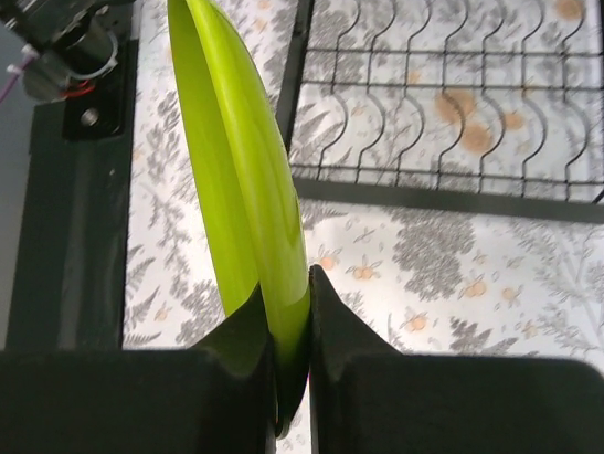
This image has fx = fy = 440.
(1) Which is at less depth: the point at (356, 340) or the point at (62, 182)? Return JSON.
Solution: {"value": "point at (356, 340)"}
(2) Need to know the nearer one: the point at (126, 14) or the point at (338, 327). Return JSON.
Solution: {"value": "point at (338, 327)"}
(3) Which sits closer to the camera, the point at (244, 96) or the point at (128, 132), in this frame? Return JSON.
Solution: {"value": "point at (244, 96)"}
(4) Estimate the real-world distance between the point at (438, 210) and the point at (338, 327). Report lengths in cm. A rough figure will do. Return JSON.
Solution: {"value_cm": 30}
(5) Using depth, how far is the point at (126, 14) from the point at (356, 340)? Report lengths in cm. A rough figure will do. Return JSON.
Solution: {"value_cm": 55}
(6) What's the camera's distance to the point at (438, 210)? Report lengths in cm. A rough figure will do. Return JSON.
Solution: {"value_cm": 37}
